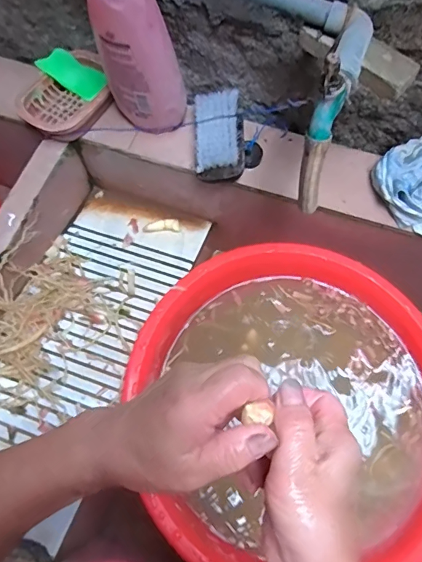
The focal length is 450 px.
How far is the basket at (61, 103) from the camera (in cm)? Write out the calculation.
Edges: (27, 123), (98, 55)
Real span across the line of sight ≈ 13.2 cm
Span in the image = √((98 - 27)² + (123 - 55)²) = 98 px
Distance = focal length × real span / span in the image = 450 × 13.2 / 98 = 60.6 cm
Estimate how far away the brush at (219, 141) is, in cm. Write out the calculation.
Edges: (215, 92), (221, 181)
Real span across the line of sight ≈ 11.1 cm
Span in the image = √((221 - 215)² + (181 - 92)²) = 89 px
Distance = focal length × real span / span in the image = 450 × 11.1 / 89 = 56.1 cm
